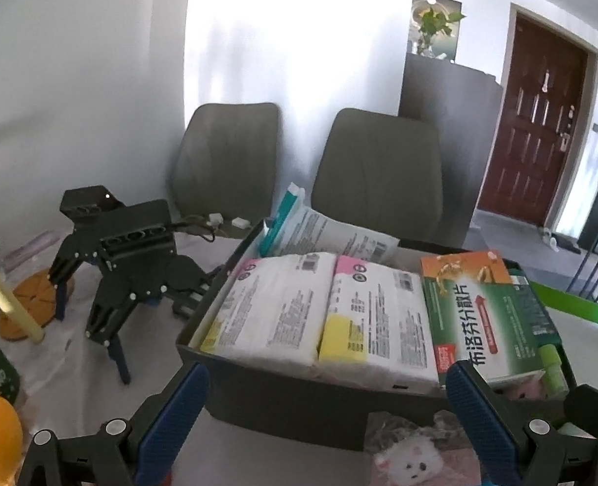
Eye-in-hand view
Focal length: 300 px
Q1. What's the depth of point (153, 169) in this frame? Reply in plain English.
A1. Point (153, 169) is at a depth of 1.074 m.

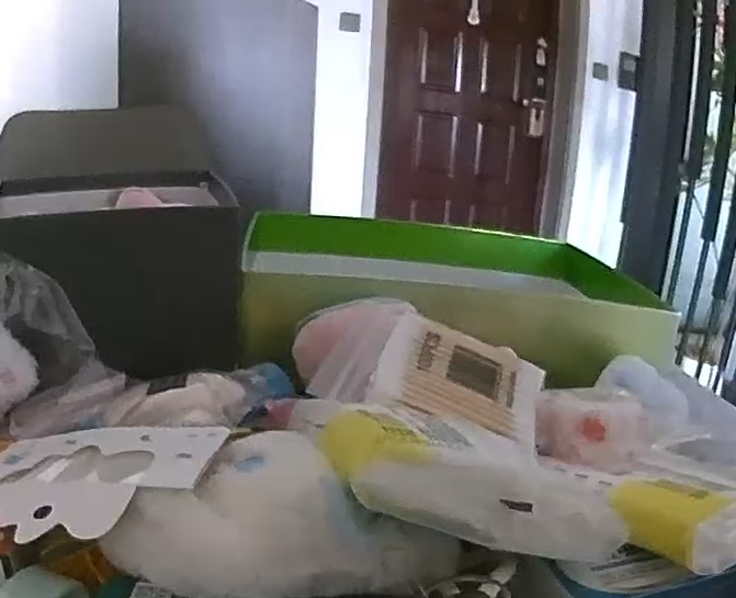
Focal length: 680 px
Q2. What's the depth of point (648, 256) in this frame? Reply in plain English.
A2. Point (648, 256) is at a depth of 3.020 m.

